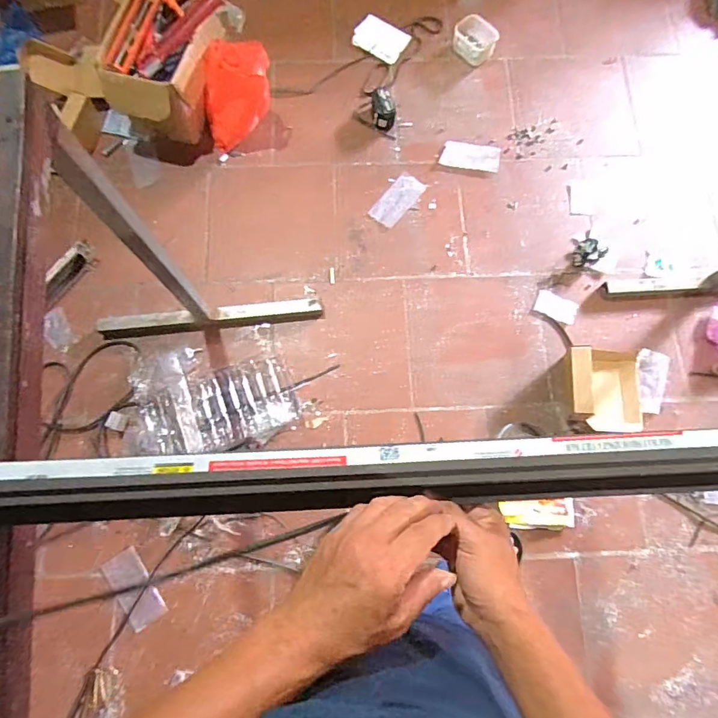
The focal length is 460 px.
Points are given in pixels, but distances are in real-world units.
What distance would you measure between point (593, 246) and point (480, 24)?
862 mm

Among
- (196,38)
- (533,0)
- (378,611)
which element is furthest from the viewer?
(533,0)

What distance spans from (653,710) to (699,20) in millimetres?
2150

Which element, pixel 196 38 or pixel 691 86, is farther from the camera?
pixel 691 86

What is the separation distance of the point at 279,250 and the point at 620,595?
4.474 ft

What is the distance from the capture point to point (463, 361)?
4.351ft

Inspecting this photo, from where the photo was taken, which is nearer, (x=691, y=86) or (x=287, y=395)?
(x=287, y=395)

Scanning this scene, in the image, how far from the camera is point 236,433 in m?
1.28

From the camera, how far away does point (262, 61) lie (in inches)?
52.61

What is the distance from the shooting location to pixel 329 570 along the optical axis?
35.2cm

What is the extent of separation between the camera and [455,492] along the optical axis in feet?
1.49

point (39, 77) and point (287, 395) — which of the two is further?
point (39, 77)

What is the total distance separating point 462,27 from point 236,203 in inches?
38.31

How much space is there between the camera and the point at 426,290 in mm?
1393

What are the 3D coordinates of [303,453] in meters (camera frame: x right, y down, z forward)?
(-0.049, 0.084, 0.411)

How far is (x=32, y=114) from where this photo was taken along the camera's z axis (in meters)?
0.57

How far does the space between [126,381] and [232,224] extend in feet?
1.88

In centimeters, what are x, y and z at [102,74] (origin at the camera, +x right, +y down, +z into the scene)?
(-71.0, -78.8, 128.1)

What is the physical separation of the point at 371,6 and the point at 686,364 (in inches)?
61.84

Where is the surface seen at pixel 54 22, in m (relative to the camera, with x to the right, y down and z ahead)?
(-1.033, -1.141, 1.569)

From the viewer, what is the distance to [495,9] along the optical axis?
164.3cm

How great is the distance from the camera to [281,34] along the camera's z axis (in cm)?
161.9

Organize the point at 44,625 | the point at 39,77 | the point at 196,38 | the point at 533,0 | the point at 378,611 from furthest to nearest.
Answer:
1. the point at 533,0
2. the point at 39,77
3. the point at 196,38
4. the point at 44,625
5. the point at 378,611
